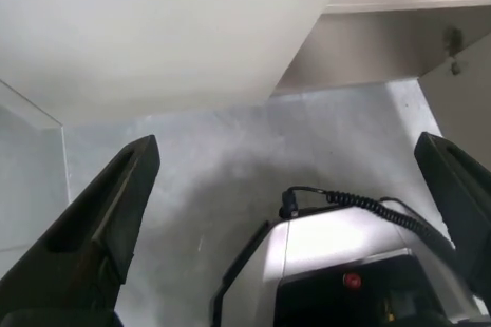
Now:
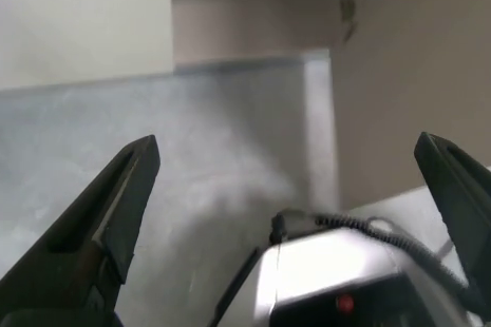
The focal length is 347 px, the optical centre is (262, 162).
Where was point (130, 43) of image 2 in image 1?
[239, 85]
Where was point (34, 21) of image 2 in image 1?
[162, 77]
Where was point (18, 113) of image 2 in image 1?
[105, 139]
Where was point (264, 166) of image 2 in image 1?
hidden
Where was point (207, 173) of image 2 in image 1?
hidden
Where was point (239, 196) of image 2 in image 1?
hidden
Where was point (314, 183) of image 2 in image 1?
hidden
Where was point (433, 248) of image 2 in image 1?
out of view
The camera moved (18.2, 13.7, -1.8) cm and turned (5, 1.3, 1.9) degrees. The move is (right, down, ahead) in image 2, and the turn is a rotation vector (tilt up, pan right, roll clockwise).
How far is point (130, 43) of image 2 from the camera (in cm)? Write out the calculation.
Match in image 1: (239, 85)
Lens distortion: small
Without the rotation = (239, 85) rotated by (-5, -1.3, -1.9) degrees = (229, 117)
Disparity in x = 229 - 130 = 99 px
Pixels from centre = 229 - 262 = -33 px
Depth = (focal length * move right - pixels from centre * move ahead) / disparity = (347 * 18.2 - (-33) * (-1.8)) / 99 = (6315.4 - 59.4) / 99 = 6256 / 99 = 63.2 cm
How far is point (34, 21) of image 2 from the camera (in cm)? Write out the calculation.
Match in image 1: (162, 77)
Lens distortion: small
Without the rotation = (162, 77) rotated by (-5, -1.3, -1.9) degrees = (153, 111)
Disparity in x = 153 - 34 = 119 px
Pixels from centre = 153 - 262 = -109 px
Depth = (focal length * move right - pixels from centre * move ahead) / disparity = (347 * 18.2 - (-109) * (-1.8)) / 119 = (6315.4 - 196.2) / 119 = 6119.2 / 119 = 51.4 cm
